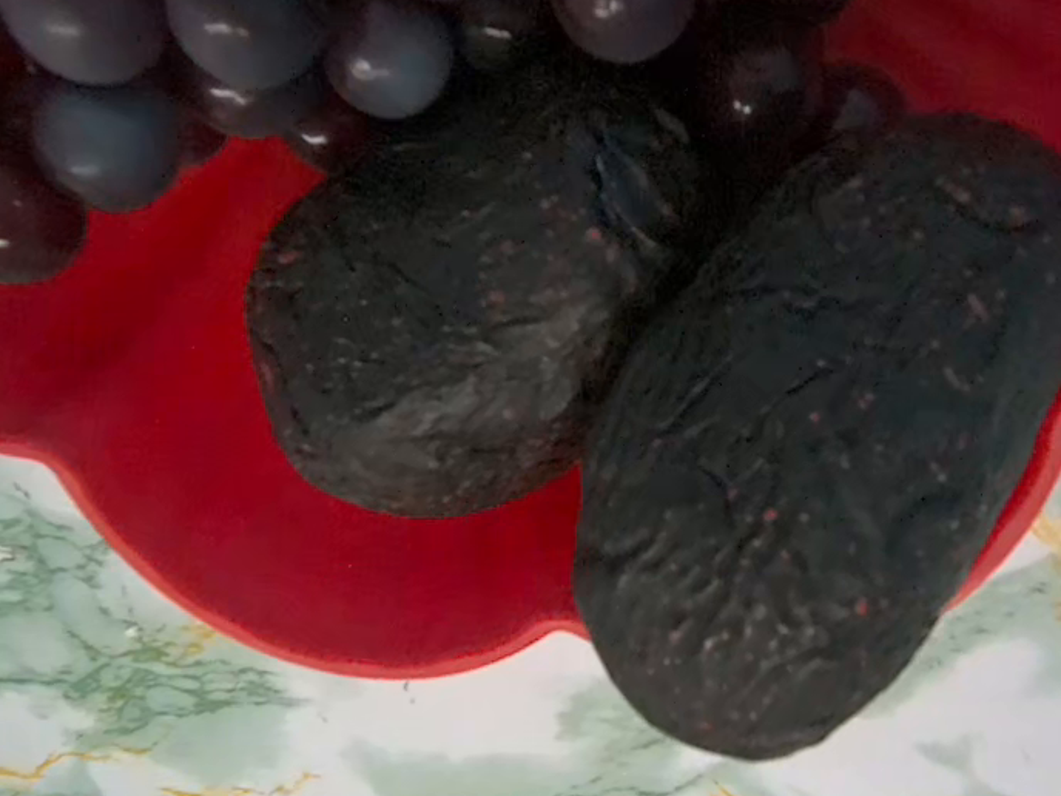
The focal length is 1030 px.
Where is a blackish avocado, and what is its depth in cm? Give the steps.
Pixel: (830, 400)
Opposite edges: (646, 324), (1000, 516)
Size in the image = √((1000 - 646)² + (516 - 324)²) = 403 px
Physical size ≈ 4.9 cm
Distance = focal length × physical size / size in the image = 1030 × 4.9 / 403 = 12.5 cm
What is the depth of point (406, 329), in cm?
13.8
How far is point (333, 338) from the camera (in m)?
0.142
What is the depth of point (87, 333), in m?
0.177
